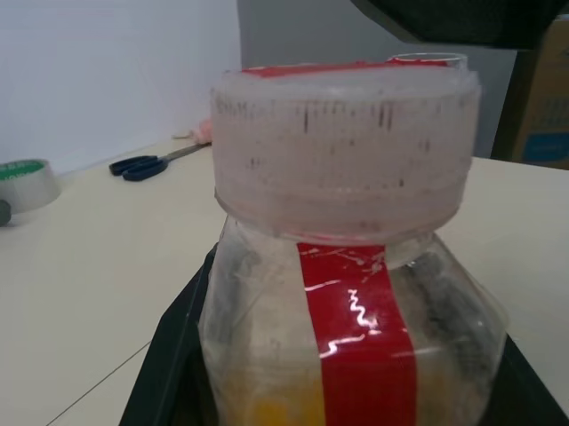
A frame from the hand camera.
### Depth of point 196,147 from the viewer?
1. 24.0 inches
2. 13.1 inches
1. 24.0 inches

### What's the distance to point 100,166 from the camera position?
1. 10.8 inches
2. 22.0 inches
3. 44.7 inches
2. 22.0 inches

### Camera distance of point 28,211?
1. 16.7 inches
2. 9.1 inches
1. 16.7 inches

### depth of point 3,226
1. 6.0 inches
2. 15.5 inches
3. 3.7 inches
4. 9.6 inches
2. 15.5 inches

